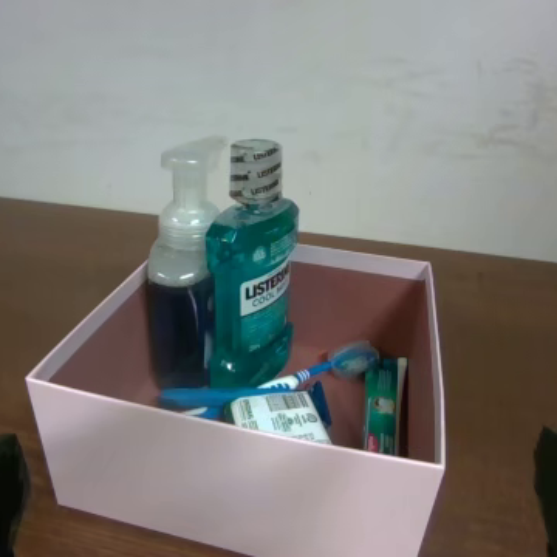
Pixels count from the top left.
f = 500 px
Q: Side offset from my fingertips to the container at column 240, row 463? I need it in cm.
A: left 1.3 cm
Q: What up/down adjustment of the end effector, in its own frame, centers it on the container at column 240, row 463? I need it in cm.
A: down 9.8 cm
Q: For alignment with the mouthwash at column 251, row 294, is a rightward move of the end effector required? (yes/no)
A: no
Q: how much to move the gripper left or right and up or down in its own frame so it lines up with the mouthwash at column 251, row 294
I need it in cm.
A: left 1.2 cm, down 7.3 cm
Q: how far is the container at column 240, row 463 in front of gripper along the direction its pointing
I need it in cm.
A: approximately 9.7 cm
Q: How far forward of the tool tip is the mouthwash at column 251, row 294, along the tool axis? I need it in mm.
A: approximately 216 mm
